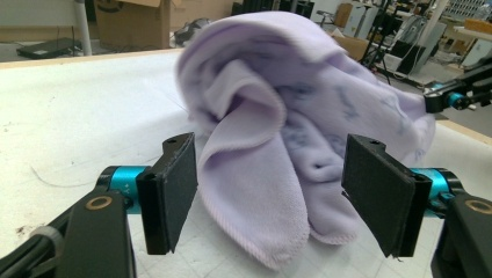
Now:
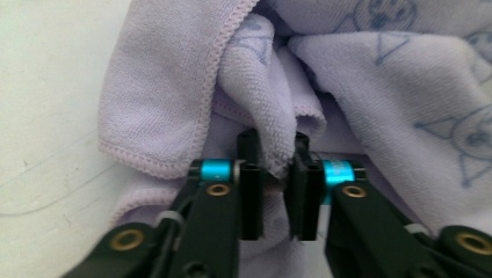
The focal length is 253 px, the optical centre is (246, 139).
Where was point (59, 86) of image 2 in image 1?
[97, 126]
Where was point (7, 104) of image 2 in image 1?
[63, 132]
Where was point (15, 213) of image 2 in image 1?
[64, 186]
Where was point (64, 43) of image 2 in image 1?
[102, 105]
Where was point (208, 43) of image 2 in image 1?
[198, 103]
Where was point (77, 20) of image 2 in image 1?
[111, 95]
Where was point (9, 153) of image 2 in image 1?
[62, 156]
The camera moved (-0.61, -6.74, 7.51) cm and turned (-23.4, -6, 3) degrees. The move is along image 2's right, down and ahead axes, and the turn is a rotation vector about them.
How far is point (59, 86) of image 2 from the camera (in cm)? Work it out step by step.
Same point in image 1: (97, 126)
Lens distortion: small
Corrected for the turn = (97, 126) rotated by (23.4, 6, -3) degrees = (115, 26)
Disparity in y = 26 − 86 = -60 px
Pixels from centre = 26 − 139 = -113 px
Depth = (focal length × move down − pixels from centre × move ahead) / disparity = (253 × (-6.74) − (-113) × 7.51) / (-60) = (-1705.22 − (-848.63)) / (-60) = -856.59 / (-60) = 14.3 cm
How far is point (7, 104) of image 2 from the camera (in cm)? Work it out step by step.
Same point in image 1: (63, 132)
Lens distortion: small
Corrected for the turn = (63, 132) rotated by (23.4, 6, -3) degrees = (84, 35)
Disparity in x = 84 − 7 = 77 px
Pixels from centre = 84 − 246 = -162 px
Depth = (focal length × move right − pixels from centre × move ahead) / disparity = (253 × (-0.61) − (-162) × 7.51) / 77 = (-154.33 − (-1216.62)) / 77 = 1062.29 / 77 = 13.8 cm
